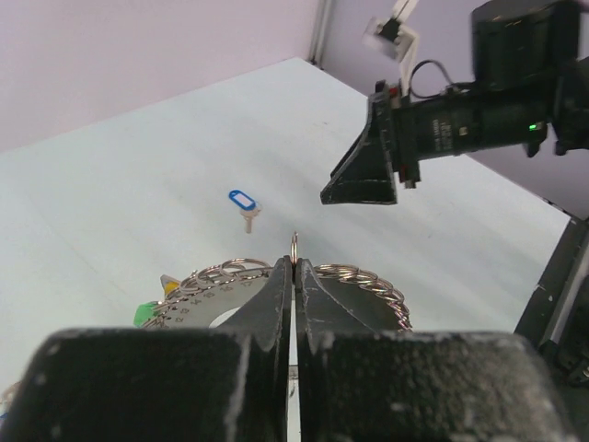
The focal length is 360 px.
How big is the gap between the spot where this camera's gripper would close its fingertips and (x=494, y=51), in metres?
0.24

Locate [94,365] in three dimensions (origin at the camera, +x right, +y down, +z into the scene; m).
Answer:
(-0.018, 0.013, 0.032)

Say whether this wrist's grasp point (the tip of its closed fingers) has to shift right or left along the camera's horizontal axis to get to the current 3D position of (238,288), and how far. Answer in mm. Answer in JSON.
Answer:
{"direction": "left", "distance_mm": 28}

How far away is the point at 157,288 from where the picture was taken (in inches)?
16.99

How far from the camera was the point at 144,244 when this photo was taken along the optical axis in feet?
1.54

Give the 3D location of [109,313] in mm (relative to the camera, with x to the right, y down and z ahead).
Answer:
(-211, 101, 402)

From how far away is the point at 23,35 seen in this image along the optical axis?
18.20 inches

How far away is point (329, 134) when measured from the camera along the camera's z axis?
27.65 inches

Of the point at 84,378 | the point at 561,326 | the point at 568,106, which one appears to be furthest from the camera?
the point at 561,326

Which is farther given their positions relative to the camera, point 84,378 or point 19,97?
point 19,97

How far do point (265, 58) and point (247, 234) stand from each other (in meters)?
0.50

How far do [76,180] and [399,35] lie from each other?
470 millimetres

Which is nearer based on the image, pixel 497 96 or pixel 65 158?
pixel 497 96

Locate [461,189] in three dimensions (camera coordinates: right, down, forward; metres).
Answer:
(0.303, -0.064, 0.663)

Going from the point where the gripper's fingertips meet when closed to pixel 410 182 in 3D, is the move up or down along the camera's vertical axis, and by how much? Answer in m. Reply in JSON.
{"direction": "up", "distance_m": 0.057}

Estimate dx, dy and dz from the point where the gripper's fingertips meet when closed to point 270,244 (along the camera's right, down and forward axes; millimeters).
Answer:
(-37, 11, 354)

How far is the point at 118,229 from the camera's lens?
1.562 ft

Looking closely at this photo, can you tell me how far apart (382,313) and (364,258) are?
1.052ft

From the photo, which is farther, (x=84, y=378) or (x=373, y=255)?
(x=373, y=255)

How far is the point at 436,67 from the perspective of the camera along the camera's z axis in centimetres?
77.3

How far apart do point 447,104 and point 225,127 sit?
0.44 m

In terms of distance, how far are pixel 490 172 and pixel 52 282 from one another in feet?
2.47

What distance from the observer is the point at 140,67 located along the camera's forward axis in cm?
60.6

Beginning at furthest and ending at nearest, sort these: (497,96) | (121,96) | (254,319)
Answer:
(121,96) > (497,96) > (254,319)

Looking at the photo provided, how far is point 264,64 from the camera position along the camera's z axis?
0.83 metres

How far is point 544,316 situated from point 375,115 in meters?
0.41

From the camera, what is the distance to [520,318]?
49.9 cm
